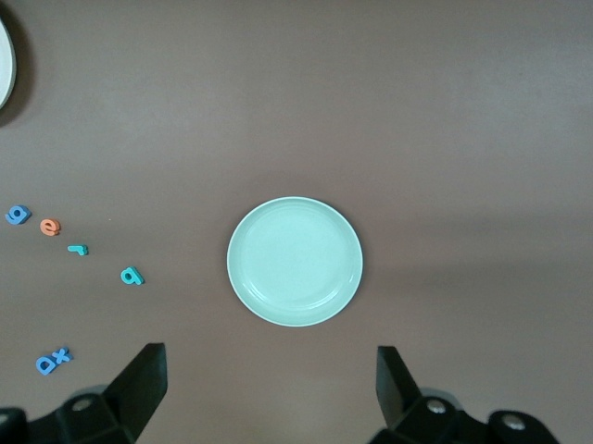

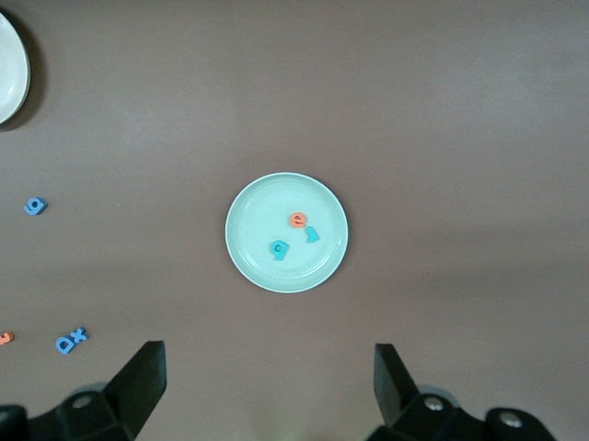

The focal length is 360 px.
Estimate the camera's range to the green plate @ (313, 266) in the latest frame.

The green plate @ (313, 266) in the latest frame sits about 0.598 meters away.

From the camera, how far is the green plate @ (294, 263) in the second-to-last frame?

It's roughly 0.543 meters from the lens.

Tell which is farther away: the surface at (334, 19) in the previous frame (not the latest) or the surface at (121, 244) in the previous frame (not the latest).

It would be the surface at (121, 244) in the previous frame (not the latest).

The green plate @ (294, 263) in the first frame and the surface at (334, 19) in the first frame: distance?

Close to 0.345 meters.

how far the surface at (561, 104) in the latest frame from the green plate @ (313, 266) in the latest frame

Somewhere around 0.459 meters.

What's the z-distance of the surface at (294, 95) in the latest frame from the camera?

The surface at (294, 95) in the latest frame sits about 0.558 meters away.

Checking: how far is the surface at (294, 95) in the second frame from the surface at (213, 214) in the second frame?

Just about 0.235 meters.

